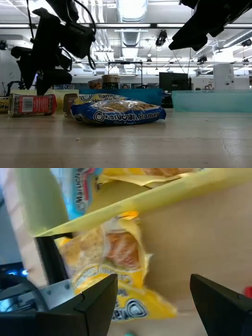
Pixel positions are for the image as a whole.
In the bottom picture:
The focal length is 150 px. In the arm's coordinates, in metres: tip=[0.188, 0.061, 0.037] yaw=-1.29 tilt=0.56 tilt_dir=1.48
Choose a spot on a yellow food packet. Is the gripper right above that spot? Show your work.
Yellow food packet: pixel (116, 261)
Going straight down, the gripper lands at: (178, 264)
Offset right in the picture ≈ -0.042 m
Offset up in the picture ≈ 0.008 m
Picture right, in the arm's axes = (cos(yaw), sin(yaw)) = (cos(-1.29), sin(-1.29)) = (0.277, -0.961)
Picture up, in the arm's axes = (-sin(yaw), cos(yaw)) = (0.961, 0.277)
Move = offset right × picture right + offset up × picture up = -0.042 × (0.277, -0.961) + 0.008 × (0.961, 0.277) = (-0.004, 0.043) m
Goal = tip + move = (0.188, 0.061) + (-0.004, 0.043) = (0.184, 0.104) m
Length of the move = √((-0.004)² + 0.043²) = 0.043 m
Lined up (within 0.02 m)? 0.043 ≥ 0.02, so no
